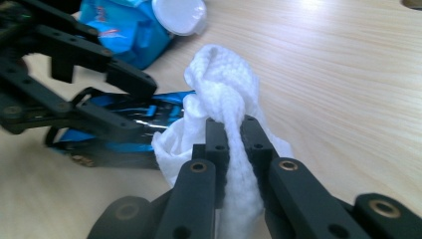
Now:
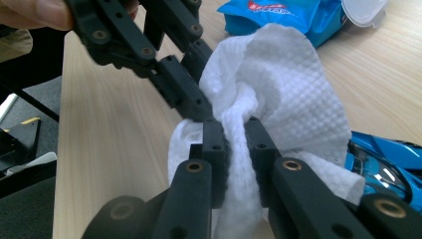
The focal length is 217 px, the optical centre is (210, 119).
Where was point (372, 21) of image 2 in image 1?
[194, 29]
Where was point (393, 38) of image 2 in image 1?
[208, 39]
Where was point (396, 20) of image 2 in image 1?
[211, 26]
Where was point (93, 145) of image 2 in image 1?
out of view
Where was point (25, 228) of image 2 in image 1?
out of view
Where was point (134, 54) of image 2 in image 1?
moved
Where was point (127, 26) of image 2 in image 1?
moved
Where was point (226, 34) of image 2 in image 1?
hidden
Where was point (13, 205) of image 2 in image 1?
out of view
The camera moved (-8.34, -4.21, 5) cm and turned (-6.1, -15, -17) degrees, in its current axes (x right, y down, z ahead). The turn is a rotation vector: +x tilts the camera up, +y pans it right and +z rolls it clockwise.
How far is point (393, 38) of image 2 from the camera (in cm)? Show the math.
In image 1: (208, 39)
Lens distortion: small
Corrected for the turn = (208, 39) rotated by (6.1, 15, 17) degrees = (296, 19)
Parallax in x = 296 − 393 = -97 px
Pixels from centre = 296 − 210 = 86 px
Depth = (focal length × move right − pixels from centre × move ahead) ÷ parallax = (217 × (-8.34) − 86 × 5) ÷ (-97) = (-1809.78 − 430) ÷ (-97) = -2239.78 ÷ (-97) = 23.1 cm
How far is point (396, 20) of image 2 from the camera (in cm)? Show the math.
In image 1: (211, 26)
Lens distortion: small
Corrected for the turn = (211, 26) rotated by (6.1, 15, 17) degrees = (305, 5)
Parallax in x = 305 − 396 = -91 px
Pixels from centre = 305 − 210 = 95 px
Depth = (focal length × move right − pixels from centre × move ahead) ÷ parallax = (217 × (-8.34) − 95 × 5) ÷ (-91) = (-1809.78 − 475) ÷ (-91) = -2284.78 ÷ (-91) = 25.1 cm
